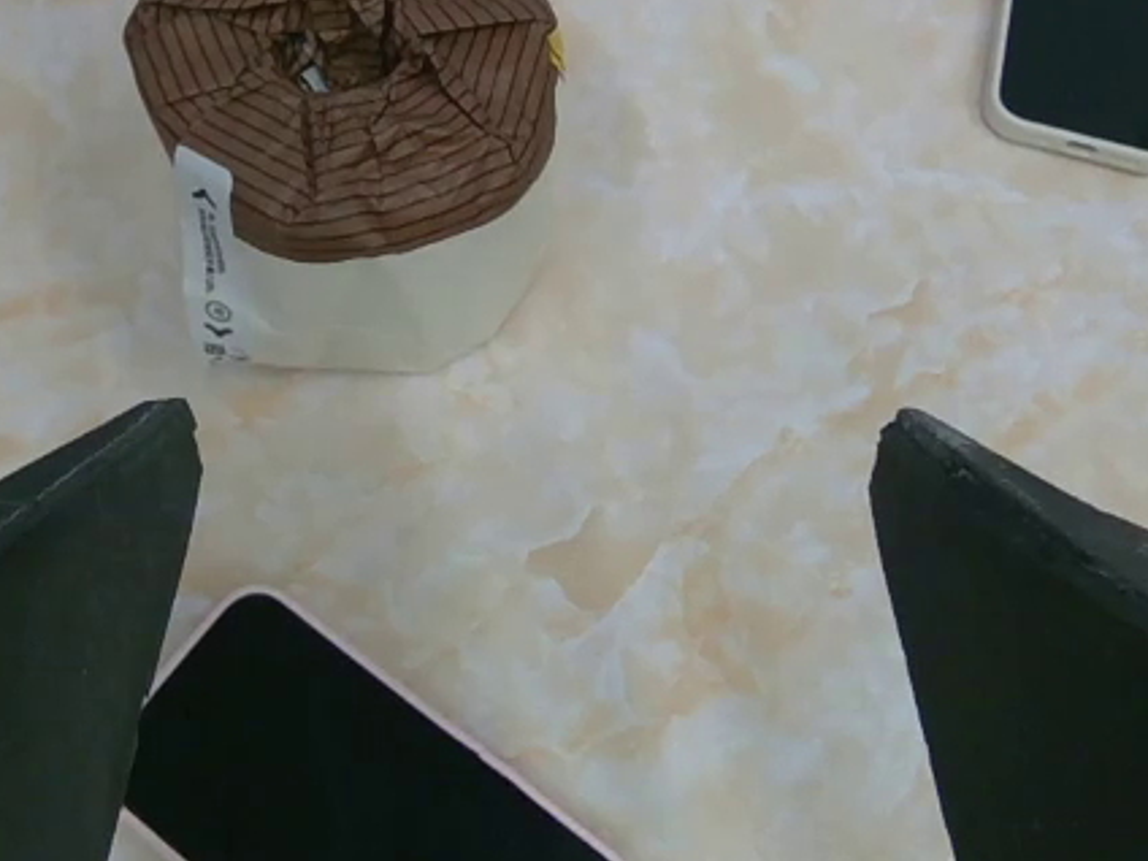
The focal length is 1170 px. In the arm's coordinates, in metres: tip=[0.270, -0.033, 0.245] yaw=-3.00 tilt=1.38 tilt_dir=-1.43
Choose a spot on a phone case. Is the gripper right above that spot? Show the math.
Phone case: pixel (245, 591)
Spot straight below the gripper: (509, 725)
Error right in the image ≈ -0.082 m
Error up in the image ≈ 0.038 m
Image right, in the arm's axes = (cos(yaw), sin(yaw)) = (cos(-3.00), sin(-3.00)) = (-0.990, -0.141)
Image up, in the arm's axes = (-sin(yaw), cos(yaw)) = (0.141, -0.990)
Move = error right × image right + error up × image up = -0.082 × (-0.990, -0.141) + 0.038 × (0.141, -0.990) = (0.087, -0.026) m
Target = tip + move = (0.270, -0.033) + (0.087, -0.026) = (0.357, -0.059) m
Distance to move = √(0.087² + (-0.026)²) = 0.091 m
Lined up (within 0.02 m)? 0.091 ≥ 0.02, so no
